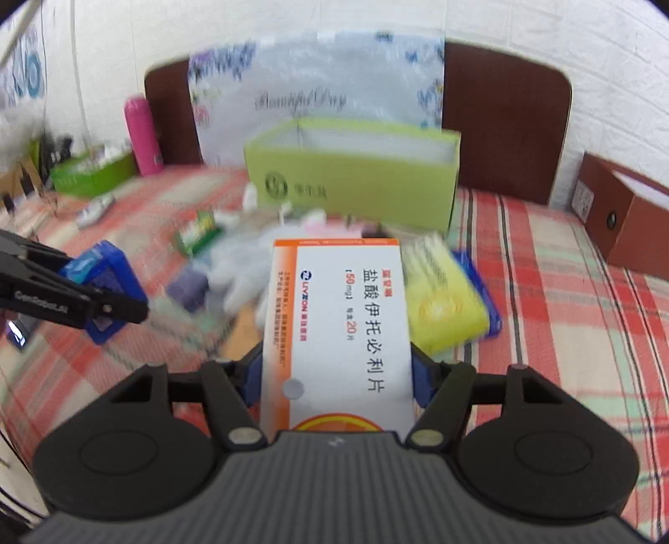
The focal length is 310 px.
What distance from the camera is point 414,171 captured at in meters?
0.33

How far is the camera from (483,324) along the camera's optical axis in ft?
0.70

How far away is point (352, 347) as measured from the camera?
0.12 metres

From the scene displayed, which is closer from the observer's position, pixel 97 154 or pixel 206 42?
pixel 206 42

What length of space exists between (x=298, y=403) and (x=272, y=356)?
22mm

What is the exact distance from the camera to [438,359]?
24.0 cm

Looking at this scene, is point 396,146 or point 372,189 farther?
point 396,146

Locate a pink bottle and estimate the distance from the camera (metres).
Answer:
(144,134), 0.552 metres

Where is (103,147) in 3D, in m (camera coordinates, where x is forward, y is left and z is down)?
(0.668, 0.678, -0.361)

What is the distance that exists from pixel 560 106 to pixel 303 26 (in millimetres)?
446

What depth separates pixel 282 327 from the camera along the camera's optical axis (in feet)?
0.41

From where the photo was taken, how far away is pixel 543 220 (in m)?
0.39

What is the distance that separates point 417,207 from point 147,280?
13.22 inches

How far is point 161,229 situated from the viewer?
1.348 ft

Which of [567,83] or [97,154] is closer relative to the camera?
[567,83]

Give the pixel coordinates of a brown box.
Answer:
[623, 221]

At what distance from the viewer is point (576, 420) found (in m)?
0.05

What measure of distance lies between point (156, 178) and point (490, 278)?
669 mm

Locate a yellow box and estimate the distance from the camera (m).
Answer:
(443, 297), 0.242 m

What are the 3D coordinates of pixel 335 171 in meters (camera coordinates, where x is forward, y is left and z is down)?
(0.364, -0.001, -0.120)
